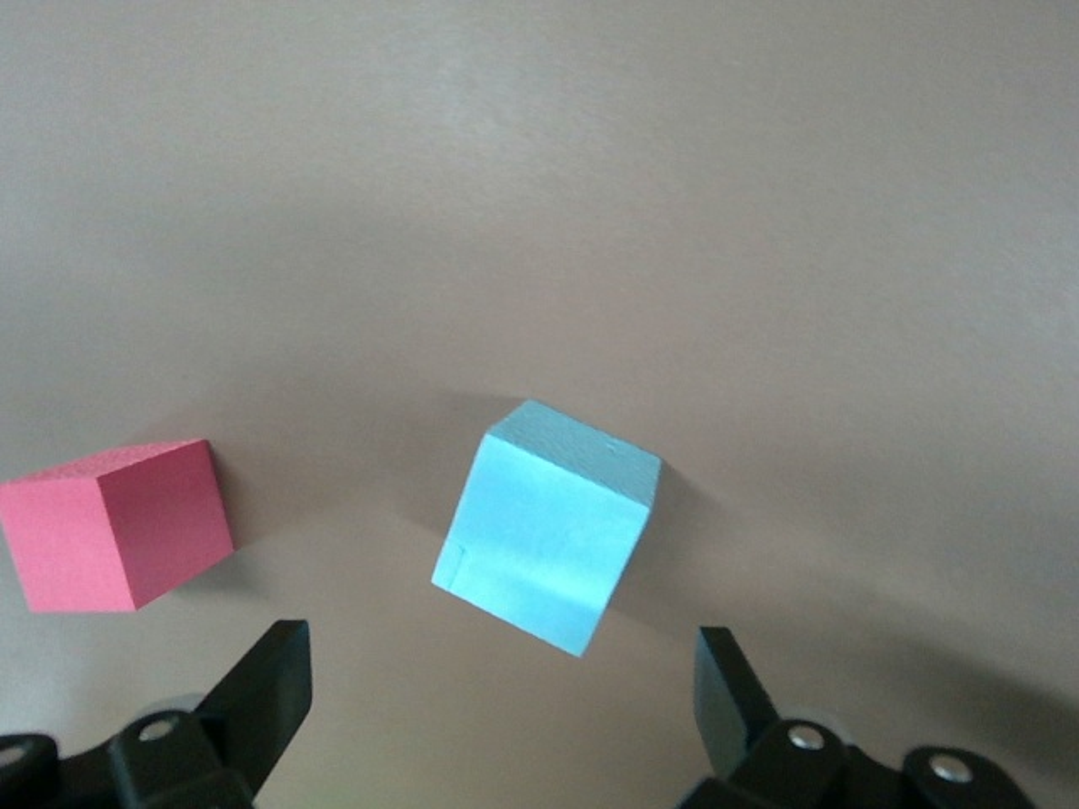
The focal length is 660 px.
<question>Turn this photo 90° to the right: does the pink block at 110,530 end up above or below the light blue block at 557,498?
1) above
2) below</question>
<answer>1)</answer>
<question>If a vertical line swept across the image from left to right, which would it hit last: the light blue block at 557,498 or the pink block at 110,530?
1) the light blue block
2) the pink block</question>
<answer>1)</answer>
